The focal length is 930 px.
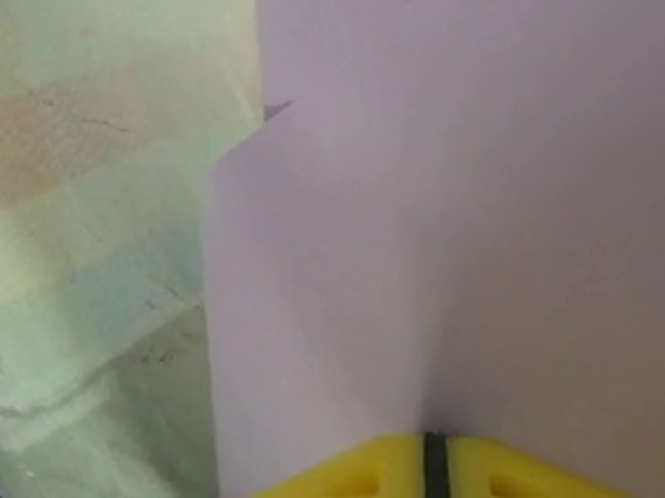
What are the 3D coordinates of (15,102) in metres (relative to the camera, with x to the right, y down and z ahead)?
(-0.054, -0.026, 0.163)

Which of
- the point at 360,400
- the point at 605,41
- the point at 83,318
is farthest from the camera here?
the point at 83,318

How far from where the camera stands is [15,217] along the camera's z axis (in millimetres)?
197

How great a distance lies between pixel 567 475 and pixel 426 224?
25 millimetres

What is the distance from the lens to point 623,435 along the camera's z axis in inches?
2.89

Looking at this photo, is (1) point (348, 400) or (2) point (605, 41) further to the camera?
(1) point (348, 400)

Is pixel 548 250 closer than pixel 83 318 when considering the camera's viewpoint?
Yes

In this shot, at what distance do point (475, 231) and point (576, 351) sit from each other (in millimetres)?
13

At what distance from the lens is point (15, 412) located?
300mm

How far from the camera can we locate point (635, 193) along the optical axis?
0.199 feet

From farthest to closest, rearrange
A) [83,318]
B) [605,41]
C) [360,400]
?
[83,318] → [360,400] → [605,41]

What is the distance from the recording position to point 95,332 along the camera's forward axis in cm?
18.6

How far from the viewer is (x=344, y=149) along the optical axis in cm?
8.6

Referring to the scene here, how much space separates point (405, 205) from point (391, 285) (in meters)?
0.011

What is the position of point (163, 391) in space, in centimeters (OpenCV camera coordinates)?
(-2.9, 2.4, 16.7)

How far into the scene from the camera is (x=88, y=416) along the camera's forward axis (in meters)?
0.223

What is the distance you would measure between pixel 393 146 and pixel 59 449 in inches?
8.31

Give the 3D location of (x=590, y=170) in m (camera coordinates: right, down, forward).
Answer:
(0.018, -0.005, 0.063)

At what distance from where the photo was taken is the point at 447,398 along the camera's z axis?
9.1cm

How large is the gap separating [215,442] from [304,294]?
2.31 inches

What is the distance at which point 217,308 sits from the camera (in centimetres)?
12.9

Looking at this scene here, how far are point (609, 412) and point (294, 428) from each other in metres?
0.060
